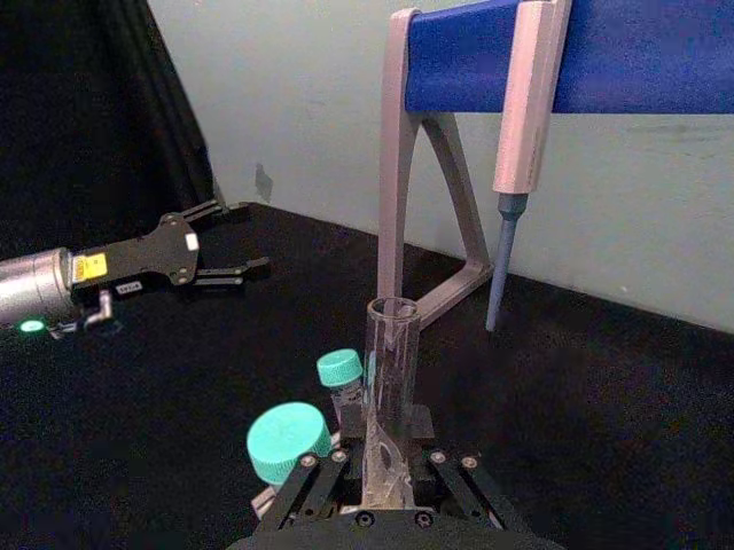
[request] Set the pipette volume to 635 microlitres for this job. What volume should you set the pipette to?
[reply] 635 microlitres
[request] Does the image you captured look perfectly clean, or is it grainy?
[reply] It looks somewhat grainy, especially in the dark areas.
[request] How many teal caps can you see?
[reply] I can see two teal caps.
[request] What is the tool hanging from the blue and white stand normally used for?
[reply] Measuring and transferring small liquid volumes
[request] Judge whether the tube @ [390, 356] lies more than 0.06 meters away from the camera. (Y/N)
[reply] Y
